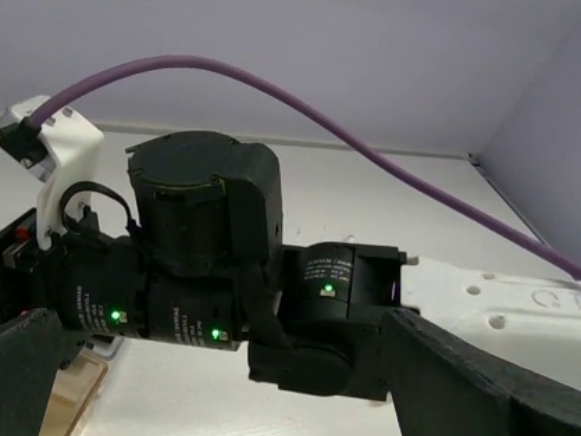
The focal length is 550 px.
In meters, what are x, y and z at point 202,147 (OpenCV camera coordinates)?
(-0.042, -0.033, 0.259)

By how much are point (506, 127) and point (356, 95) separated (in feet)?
1.140

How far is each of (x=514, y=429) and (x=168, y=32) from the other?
71.2cm

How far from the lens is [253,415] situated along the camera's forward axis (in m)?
0.479

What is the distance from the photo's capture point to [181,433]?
439mm

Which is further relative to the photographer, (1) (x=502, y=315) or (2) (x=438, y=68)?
(2) (x=438, y=68)

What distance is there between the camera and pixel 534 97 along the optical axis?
1.032 m

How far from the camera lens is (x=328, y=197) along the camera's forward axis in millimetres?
788

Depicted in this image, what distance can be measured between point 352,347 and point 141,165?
0.439ft

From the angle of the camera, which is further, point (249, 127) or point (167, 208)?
point (249, 127)

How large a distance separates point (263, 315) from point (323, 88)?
0.667 m

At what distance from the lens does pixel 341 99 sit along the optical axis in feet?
2.968

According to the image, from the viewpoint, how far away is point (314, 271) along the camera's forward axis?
289 mm

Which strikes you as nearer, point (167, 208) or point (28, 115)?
point (167, 208)

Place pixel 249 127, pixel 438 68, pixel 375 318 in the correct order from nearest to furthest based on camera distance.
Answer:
pixel 375 318, pixel 249 127, pixel 438 68

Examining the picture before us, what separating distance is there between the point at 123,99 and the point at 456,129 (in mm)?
629

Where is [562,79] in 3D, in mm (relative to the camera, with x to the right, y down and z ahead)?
(460, -233, 986)

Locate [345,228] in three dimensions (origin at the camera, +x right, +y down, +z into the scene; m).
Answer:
(0.073, 0.015, 0.747)

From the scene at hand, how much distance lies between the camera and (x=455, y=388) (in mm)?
101

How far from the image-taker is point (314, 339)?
0.880 ft

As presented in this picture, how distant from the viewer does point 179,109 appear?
2.622ft

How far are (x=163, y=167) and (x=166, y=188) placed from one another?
0.016 metres

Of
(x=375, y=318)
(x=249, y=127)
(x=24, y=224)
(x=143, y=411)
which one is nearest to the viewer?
(x=375, y=318)
